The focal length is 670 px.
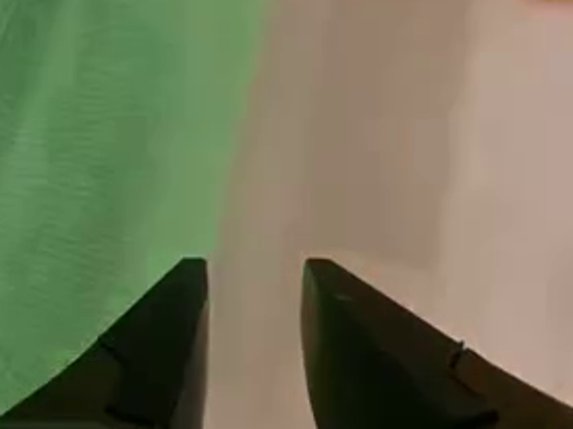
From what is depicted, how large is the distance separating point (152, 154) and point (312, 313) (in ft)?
0.288

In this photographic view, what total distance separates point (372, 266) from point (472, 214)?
36mm

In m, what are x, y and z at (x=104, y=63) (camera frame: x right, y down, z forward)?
(-0.045, -0.038, 0.160)

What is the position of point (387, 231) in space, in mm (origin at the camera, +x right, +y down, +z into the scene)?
(28, 4, 199)

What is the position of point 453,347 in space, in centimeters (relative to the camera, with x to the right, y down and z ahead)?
(1.7, 1.4, 7.4)

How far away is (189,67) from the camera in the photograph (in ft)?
0.562

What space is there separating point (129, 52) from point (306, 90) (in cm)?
5.2

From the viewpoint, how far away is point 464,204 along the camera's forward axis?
20.9cm

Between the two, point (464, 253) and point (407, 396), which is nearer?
point (407, 396)

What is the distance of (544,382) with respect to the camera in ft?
0.715

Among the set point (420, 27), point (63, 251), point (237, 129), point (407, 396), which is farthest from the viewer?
point (420, 27)

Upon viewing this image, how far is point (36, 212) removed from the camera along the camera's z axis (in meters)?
0.155

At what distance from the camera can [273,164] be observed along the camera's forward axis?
0.609 feet

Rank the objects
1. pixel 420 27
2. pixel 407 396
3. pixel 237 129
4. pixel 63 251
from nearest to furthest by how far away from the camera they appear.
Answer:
pixel 407 396, pixel 63 251, pixel 237 129, pixel 420 27

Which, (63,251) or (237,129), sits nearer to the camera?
(63,251)

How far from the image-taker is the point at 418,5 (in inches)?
8.05

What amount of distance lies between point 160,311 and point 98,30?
10.4cm

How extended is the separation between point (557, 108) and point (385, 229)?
0.072 m

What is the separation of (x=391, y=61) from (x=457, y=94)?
0.078 feet

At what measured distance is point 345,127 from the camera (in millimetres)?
194

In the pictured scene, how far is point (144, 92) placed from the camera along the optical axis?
165 millimetres

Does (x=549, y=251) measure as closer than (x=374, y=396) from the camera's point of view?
No

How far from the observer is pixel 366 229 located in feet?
0.644
